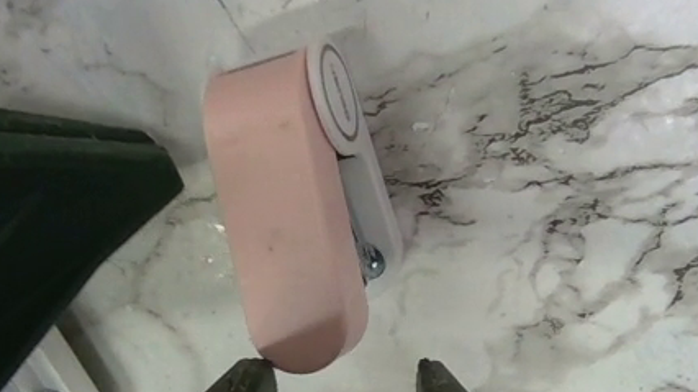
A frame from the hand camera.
Input: What does the pink stapler measure lengthwise?
Output: 0.060 metres.
Input: camera to the pink stapler distance pls
Output: 0.136 metres.
